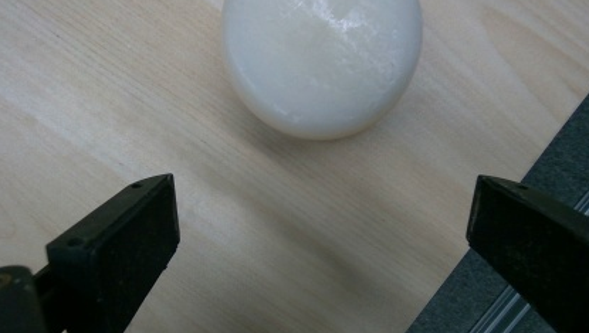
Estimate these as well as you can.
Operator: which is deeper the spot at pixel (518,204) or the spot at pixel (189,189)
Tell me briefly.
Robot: The spot at pixel (189,189) lies farther out.
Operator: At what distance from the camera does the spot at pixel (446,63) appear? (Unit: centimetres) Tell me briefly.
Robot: 13.0 cm, roughly.
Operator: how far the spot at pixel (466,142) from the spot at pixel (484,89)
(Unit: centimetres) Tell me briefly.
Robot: Close to 2.4 cm.
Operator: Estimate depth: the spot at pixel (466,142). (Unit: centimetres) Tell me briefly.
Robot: The depth is 13.4 cm.
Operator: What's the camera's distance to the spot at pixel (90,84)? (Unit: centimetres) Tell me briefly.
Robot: Depth: 12.9 cm.
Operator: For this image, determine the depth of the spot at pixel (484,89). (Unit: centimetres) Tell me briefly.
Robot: Looks like 13.2 cm.
